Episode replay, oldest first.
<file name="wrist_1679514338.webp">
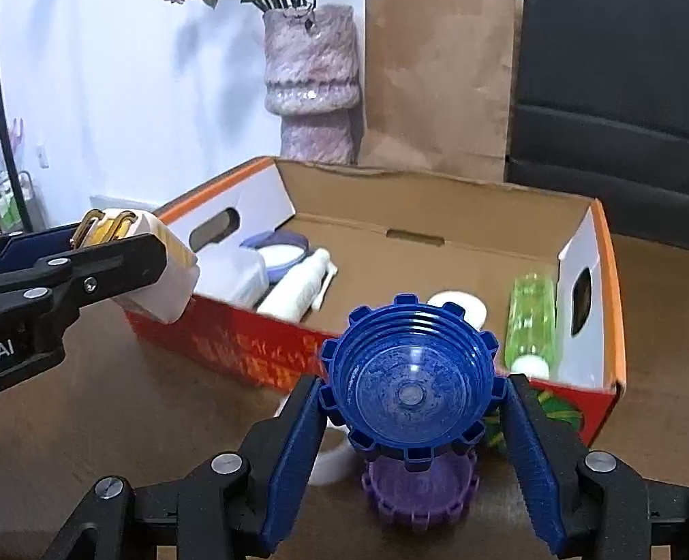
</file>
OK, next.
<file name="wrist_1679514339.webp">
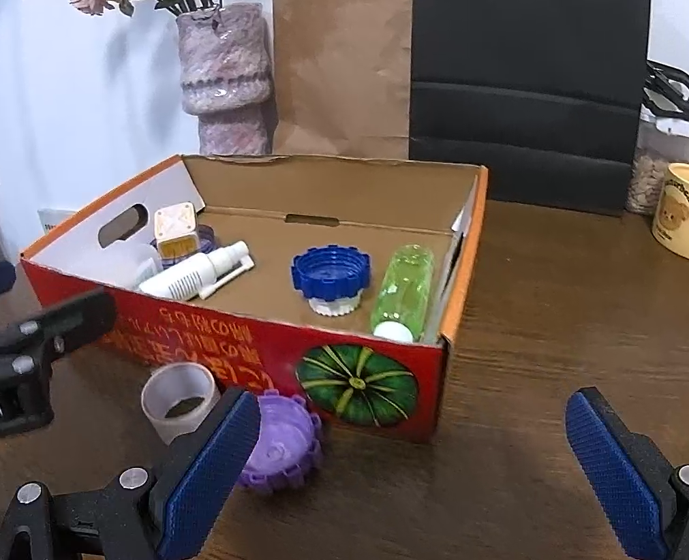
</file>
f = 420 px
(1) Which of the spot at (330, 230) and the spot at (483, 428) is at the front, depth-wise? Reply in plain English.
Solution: Closer: the spot at (483, 428)
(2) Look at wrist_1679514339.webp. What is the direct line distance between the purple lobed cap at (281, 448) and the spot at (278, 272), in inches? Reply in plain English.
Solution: Straight line: 7.1 in.
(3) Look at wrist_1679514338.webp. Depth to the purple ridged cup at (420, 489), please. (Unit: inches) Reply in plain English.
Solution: The depth is 6.7 in.
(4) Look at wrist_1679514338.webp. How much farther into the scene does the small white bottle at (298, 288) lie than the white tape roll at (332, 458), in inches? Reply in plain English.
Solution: Roughly 4.4 in.
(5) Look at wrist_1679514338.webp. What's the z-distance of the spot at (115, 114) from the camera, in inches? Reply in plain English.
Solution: Roughly 34.6 in.
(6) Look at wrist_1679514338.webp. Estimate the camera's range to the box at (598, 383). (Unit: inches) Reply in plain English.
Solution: Its depth is about 6.1 in.
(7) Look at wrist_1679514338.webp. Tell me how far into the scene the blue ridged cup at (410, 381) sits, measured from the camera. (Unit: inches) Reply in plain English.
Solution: Maybe 4.8 in.
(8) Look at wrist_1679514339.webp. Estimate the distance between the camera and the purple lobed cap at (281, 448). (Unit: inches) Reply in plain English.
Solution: Depth: 7.2 in.
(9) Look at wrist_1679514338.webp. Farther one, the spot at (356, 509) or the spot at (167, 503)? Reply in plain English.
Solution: Looks like the spot at (356, 509).
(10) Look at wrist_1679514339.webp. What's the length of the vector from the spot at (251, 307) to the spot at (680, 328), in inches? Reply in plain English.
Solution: Just about 12.7 in.
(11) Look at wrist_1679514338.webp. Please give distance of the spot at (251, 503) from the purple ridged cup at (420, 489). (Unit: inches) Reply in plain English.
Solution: roughly 4.9 in
